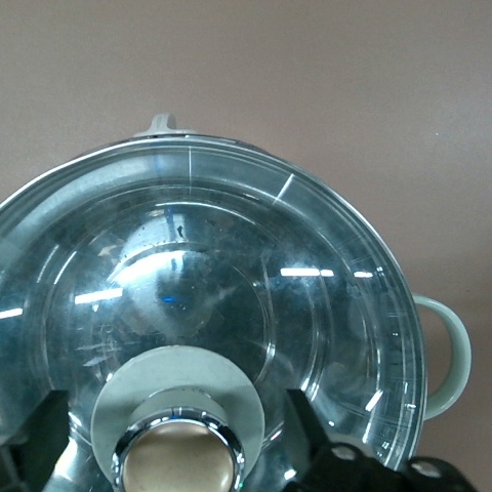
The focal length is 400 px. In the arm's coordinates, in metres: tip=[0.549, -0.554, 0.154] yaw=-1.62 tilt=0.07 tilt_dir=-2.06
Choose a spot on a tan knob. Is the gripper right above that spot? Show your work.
Tan knob: pixel (178, 466)
Going straight down, the gripper lands at: (177, 400)
Offset right in the image ≈ 0.001 m
Offset up in the image ≈ -0.011 m
Image right, in the arm's axes = (cos(yaw), sin(yaw)) = (cos(-1.62), sin(-1.62)) = (-0.049, -0.999)
Image up, in the arm's axes = (-sin(yaw), cos(yaw)) = (0.999, -0.049)
Move = offset right × image right + offset up × image up = 0.001 × (-0.049, -0.999) + (-0.011) × (0.999, -0.049) = (-0.011, 0.000) m
Target = tip + move = (0.549, -0.554) + (-0.011, 0.000) = (0.538, -0.554) m
Length of the move = √((-0.011)² + 0.000²) = 0.011 m
Lined up (within 0.02 m)? 0.011 < 0.02, so yes
